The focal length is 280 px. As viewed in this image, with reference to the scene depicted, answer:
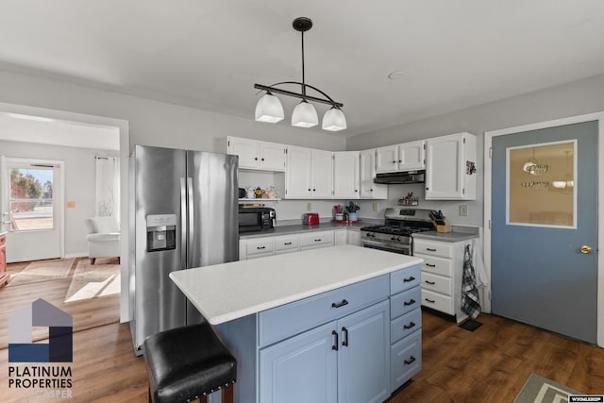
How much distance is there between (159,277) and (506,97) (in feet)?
13.1

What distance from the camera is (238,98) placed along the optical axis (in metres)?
3.16

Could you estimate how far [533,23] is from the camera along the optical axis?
182 centimetres

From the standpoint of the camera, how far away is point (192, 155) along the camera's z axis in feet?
8.58

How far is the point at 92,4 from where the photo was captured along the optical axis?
1.63 meters

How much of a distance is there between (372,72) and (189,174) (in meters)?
1.90

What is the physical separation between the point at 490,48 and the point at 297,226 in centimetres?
293

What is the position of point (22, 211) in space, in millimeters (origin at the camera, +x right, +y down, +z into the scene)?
(-5620, 208, 5660)

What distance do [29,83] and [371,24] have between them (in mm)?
2992

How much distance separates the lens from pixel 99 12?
1.70 m

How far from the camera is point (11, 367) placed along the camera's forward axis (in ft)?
7.39

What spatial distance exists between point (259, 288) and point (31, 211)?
6.86m

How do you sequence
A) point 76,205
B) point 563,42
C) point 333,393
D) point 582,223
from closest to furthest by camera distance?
point 333,393
point 563,42
point 582,223
point 76,205

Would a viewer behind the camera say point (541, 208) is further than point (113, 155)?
No

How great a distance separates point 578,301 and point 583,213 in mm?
831

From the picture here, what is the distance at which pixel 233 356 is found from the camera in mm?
1378

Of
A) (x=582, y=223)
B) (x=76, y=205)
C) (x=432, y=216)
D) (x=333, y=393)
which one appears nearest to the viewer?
(x=333, y=393)

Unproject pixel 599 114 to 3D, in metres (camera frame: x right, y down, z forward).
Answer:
(2.68, -0.78, 2.53)

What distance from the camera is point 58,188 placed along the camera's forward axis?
19.7ft

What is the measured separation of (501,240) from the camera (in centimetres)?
318

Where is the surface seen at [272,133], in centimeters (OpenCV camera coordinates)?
(-45, -102, 422)

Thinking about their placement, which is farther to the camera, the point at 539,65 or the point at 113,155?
the point at 113,155

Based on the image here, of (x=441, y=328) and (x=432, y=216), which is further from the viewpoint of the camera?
(x=432, y=216)
